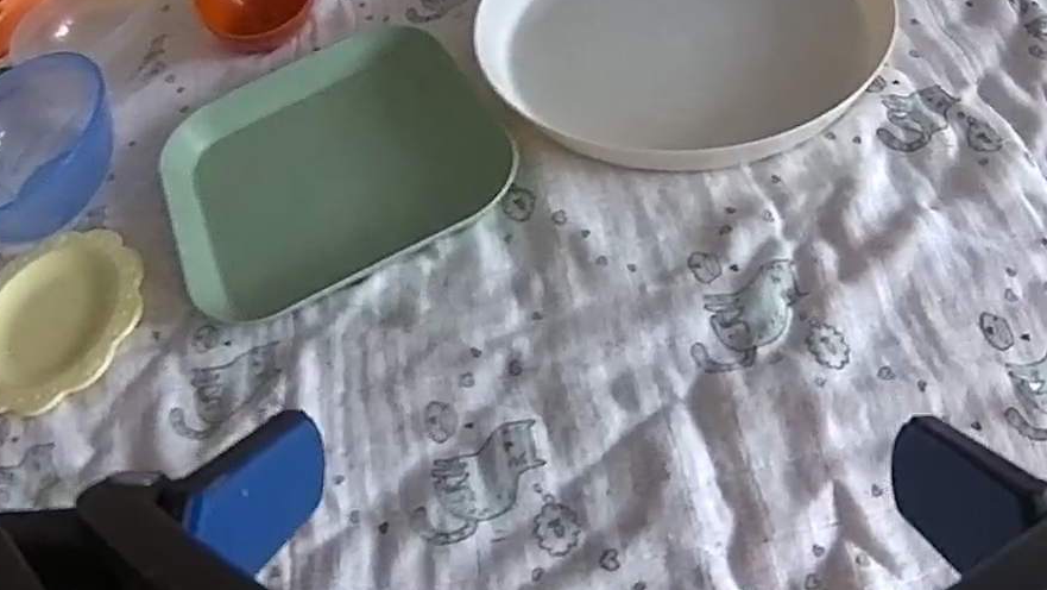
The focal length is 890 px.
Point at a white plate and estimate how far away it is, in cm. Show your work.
Position in the image: (667, 32)
Opposite edges: (475, 33), (894, 33)
Size in the image = 894 − 475 = 419 px
Physical size ≈ 18.9 cm
Depth = focal length × physical size / size in the image = 890 × 18.9 / 419 = 40.1 cm
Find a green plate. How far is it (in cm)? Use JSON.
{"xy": [344, 161], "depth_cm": 37.2}
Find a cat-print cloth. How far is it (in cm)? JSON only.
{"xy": [615, 419], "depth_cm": 27.8}
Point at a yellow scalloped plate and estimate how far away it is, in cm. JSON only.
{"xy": [52, 317], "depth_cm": 32.7}
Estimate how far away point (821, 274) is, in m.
0.303
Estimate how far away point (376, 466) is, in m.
0.274
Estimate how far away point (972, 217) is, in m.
0.314
